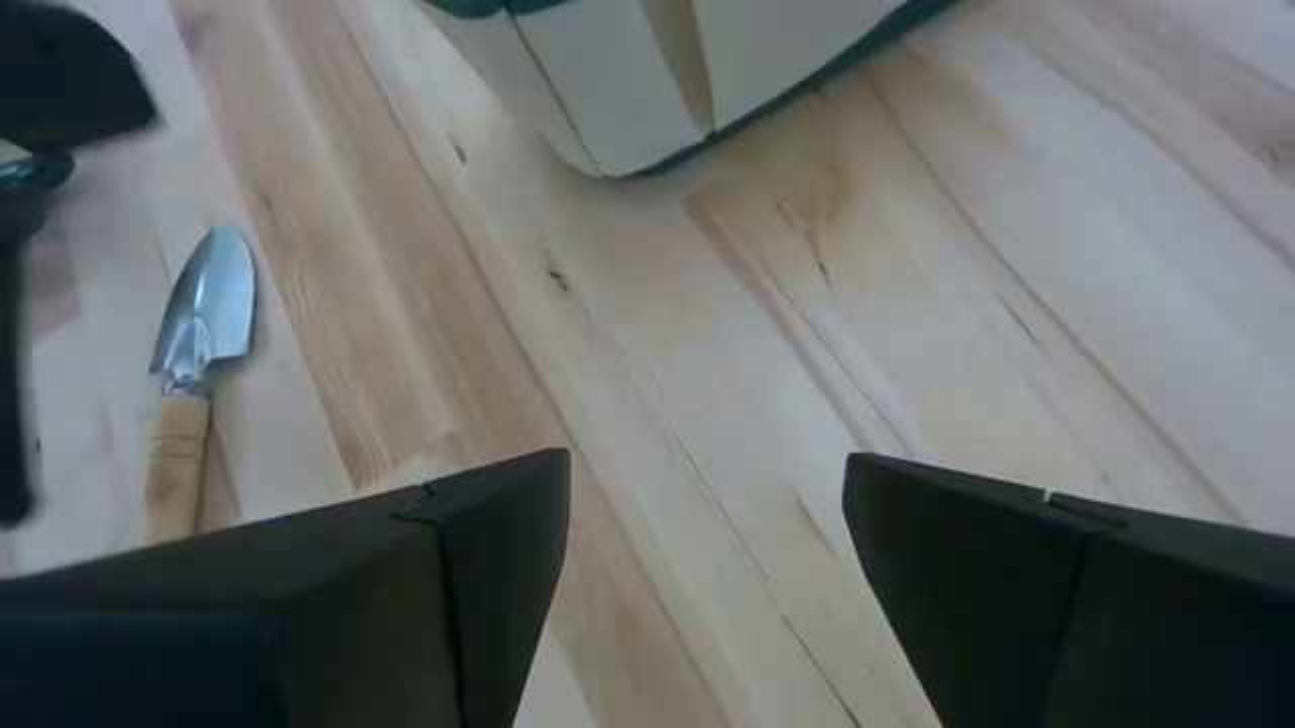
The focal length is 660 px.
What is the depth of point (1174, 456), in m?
0.182
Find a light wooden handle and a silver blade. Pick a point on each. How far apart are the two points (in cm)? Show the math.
Light wooden handle: pixel (177, 447), depth ≈ 24.6 cm
Silver blade: pixel (205, 334), depth ≈ 26.6 cm
Difference across the image ≈ 4.4 cm
Depth difference = 26.6 - 24.6 = 2.0 cm
Total distance = sqrt(difference across the image^2 + depth difference^2) = sqrt(4.4^2 + 2.0^2) = 4.8 cm
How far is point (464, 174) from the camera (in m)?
0.265
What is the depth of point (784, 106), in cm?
24.2
